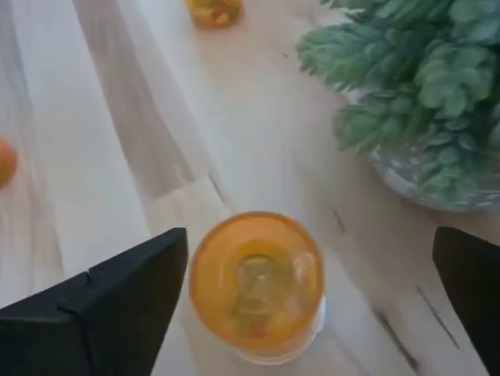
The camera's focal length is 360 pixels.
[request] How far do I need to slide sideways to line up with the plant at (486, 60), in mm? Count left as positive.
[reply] -40
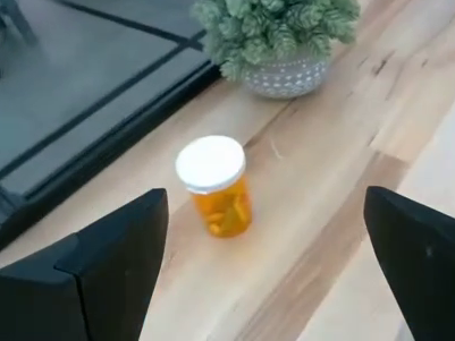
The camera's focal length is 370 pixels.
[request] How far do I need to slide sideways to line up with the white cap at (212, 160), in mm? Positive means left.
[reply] 27
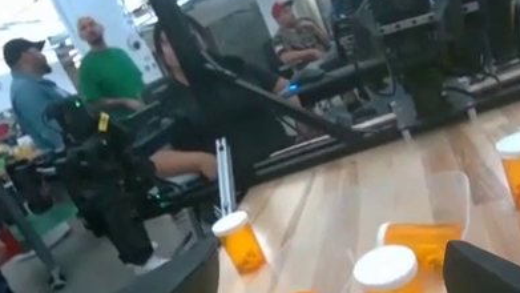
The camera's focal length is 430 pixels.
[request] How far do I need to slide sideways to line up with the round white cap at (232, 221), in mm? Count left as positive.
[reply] 83
